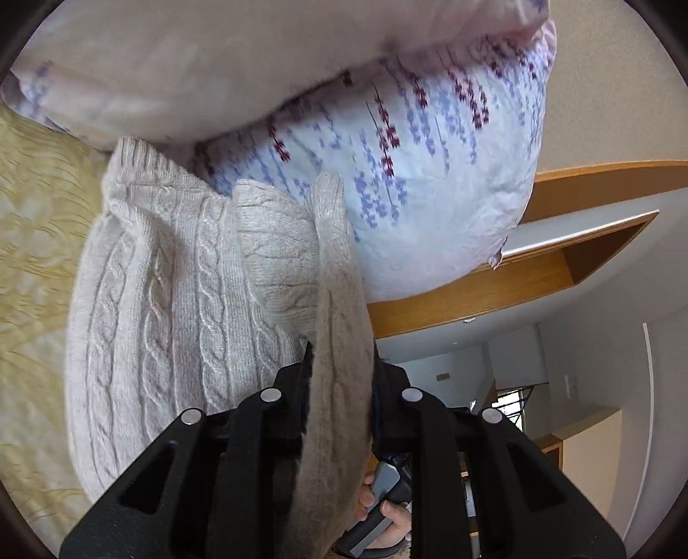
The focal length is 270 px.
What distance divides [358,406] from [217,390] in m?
0.06

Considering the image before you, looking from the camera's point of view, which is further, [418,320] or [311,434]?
[418,320]

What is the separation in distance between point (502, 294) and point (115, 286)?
1812 millimetres

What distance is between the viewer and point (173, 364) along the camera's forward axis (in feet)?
0.29

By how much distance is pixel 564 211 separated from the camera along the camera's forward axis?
451mm

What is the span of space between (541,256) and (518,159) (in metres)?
1.69

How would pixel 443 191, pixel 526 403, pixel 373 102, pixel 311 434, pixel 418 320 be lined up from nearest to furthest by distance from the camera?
1. pixel 311 434
2. pixel 373 102
3. pixel 443 191
4. pixel 418 320
5. pixel 526 403

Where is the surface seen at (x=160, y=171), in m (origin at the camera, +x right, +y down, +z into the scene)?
(-0.105, -0.064, 0.116)

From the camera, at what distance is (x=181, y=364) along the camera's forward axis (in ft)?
0.30

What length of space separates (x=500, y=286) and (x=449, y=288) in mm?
355

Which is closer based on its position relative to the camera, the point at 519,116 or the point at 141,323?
the point at 141,323

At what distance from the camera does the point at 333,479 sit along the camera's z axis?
0.06m

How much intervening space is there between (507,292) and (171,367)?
5.920ft

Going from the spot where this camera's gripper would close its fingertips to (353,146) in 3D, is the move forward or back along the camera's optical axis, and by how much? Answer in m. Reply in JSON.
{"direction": "forward", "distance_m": 0.060}

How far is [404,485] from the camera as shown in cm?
21.8

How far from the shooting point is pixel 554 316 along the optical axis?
123.44 inches

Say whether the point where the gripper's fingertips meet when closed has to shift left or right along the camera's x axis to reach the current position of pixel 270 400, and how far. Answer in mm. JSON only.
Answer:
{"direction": "left", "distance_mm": 22}

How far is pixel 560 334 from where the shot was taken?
2970 millimetres

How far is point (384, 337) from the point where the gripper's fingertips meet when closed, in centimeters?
163.3

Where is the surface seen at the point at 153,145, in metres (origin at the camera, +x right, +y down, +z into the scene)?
(-0.123, -0.089, 0.122)

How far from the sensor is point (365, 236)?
267mm

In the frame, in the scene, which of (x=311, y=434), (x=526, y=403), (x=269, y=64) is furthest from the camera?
(x=526, y=403)

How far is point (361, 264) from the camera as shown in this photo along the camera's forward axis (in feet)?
1.01

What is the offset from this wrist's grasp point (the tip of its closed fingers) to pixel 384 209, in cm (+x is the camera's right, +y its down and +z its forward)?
(4.0, -10.3, 11.0)

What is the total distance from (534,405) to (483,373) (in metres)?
1.18

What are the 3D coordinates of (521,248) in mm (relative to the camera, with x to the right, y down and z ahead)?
(514, -95, 630)
